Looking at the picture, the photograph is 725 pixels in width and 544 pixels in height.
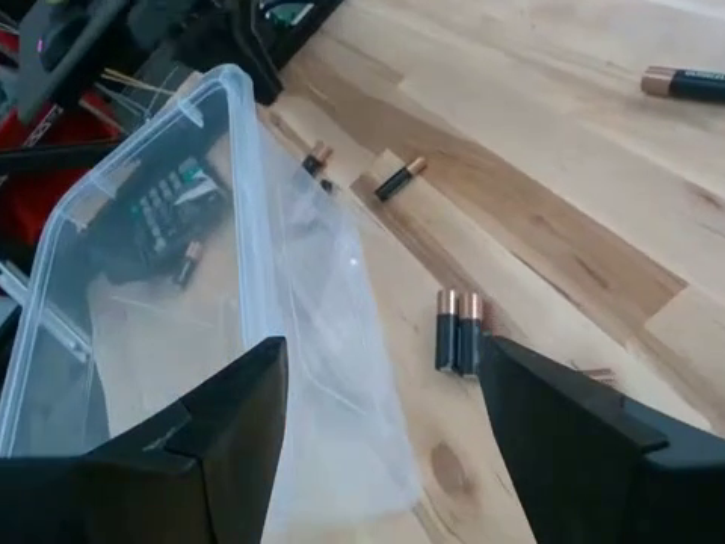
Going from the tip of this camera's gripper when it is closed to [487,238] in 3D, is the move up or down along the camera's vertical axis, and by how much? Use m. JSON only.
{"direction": "up", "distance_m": 0.040}

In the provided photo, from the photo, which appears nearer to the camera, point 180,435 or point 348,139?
point 180,435

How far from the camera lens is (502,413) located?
0.311 feet

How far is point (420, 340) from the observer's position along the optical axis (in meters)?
0.306

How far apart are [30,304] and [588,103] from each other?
1.195 ft

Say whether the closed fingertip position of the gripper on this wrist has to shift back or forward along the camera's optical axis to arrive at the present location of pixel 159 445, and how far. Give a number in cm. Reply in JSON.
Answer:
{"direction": "back", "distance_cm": 5.1}

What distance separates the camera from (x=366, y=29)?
47.8 cm

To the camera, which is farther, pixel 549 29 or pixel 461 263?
pixel 549 29

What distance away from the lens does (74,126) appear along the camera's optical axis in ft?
6.477

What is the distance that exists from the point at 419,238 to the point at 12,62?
2.122 m

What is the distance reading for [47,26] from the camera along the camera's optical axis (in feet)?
2.947

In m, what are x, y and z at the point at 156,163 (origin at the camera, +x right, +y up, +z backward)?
(-0.139, 0.073, -0.325)

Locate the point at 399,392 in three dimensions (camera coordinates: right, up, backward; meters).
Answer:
(0.022, -0.073, -0.299)

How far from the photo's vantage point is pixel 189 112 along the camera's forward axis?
29.4 cm

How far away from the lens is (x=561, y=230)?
11.27 inches

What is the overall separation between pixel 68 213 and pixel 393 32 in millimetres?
318

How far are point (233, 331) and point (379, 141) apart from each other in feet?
0.645

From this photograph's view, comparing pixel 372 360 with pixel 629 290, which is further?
pixel 372 360

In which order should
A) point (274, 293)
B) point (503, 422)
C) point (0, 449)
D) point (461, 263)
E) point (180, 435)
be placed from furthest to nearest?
point (461, 263)
point (0, 449)
point (274, 293)
point (503, 422)
point (180, 435)

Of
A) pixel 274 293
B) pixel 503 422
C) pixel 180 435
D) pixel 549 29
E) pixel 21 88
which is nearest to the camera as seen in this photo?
pixel 180 435

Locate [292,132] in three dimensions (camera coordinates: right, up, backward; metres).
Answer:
(-0.068, 0.135, -0.474)

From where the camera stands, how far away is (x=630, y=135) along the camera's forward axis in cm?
28.7

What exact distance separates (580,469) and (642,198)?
0.788 feet

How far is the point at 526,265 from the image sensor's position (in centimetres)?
28.9

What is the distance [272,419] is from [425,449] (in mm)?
209

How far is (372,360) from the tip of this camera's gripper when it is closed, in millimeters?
213

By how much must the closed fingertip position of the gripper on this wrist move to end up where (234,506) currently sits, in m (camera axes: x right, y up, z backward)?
(-0.024, -0.014, 0.042)
